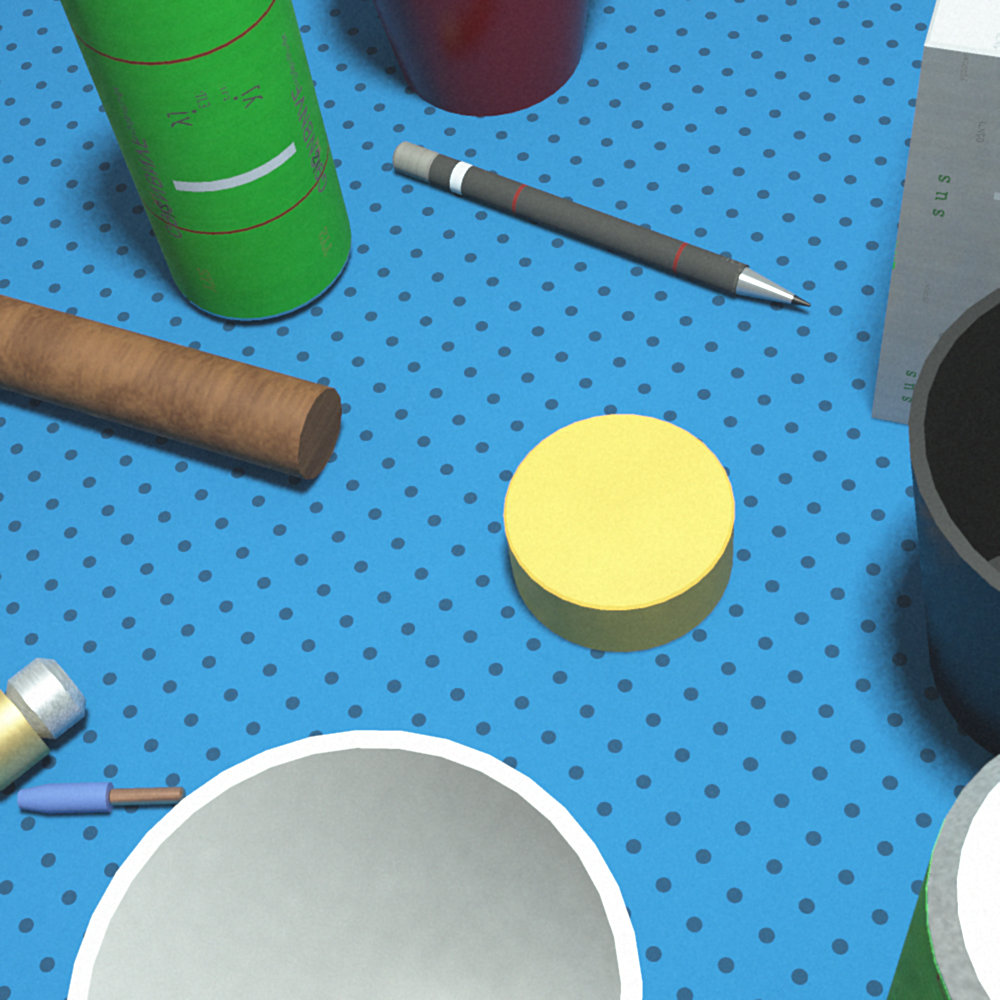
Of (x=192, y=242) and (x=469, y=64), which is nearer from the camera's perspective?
(x=192, y=242)

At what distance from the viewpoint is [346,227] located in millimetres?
485

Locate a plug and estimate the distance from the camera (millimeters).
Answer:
(93,797), 404 millimeters

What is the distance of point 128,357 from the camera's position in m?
0.450

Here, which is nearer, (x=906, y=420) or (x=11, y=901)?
(x=11, y=901)

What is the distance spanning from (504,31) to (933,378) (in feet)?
0.651

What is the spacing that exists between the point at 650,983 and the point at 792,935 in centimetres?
3.3

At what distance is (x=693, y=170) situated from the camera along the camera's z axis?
49.9 cm

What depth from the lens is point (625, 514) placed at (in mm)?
412

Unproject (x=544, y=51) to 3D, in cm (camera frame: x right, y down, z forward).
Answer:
(1.3, -13.1, 50.0)

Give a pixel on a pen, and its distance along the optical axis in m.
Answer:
[589,224], 0.481 m

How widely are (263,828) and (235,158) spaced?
19.3cm

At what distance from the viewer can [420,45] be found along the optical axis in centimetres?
49.6

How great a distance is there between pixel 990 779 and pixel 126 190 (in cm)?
34.4

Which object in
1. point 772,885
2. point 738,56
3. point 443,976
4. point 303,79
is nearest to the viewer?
point 443,976

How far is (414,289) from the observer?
1.594 ft

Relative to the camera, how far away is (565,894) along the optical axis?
293 millimetres

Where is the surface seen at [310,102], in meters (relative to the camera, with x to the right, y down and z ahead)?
(-0.049, -0.102, 0.441)

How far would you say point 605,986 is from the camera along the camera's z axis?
0.285 metres
